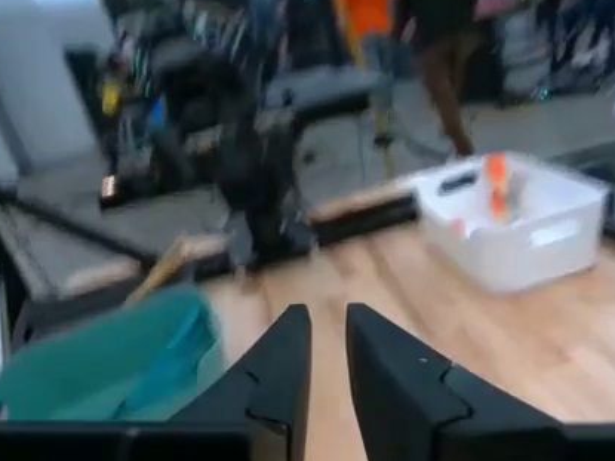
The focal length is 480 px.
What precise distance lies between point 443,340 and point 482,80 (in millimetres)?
4575

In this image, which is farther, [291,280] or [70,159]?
[70,159]

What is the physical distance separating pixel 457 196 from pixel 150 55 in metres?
0.424

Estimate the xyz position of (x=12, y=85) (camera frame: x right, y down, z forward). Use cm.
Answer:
(-266.5, -131.2, 421.1)

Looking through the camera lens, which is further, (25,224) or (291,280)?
(25,224)

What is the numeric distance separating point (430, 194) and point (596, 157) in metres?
2.725

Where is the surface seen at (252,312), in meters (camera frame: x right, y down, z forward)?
(-0.067, 0.100, 0.582)

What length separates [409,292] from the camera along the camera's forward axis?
0.546 m

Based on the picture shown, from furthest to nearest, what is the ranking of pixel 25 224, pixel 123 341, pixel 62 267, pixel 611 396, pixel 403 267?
pixel 62 267
pixel 25 224
pixel 403 267
pixel 123 341
pixel 611 396

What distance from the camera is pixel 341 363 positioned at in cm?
45.9

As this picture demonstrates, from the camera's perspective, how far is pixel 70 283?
79.4cm

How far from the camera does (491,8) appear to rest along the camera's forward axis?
4650 mm

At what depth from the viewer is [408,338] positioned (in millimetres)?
86

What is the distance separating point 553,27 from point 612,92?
0.854 m

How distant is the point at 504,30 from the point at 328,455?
5.132m

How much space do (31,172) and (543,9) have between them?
4950mm

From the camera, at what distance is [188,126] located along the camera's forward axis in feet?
1.451

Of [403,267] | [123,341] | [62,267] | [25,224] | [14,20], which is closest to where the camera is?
[123,341]

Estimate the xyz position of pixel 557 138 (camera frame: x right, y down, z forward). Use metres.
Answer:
(1.698, -0.622, 3.318)

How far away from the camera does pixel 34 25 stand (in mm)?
4123

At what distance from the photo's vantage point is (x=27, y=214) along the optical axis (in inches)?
24.76

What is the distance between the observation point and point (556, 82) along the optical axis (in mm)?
4383

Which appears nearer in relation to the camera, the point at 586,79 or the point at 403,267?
the point at 403,267
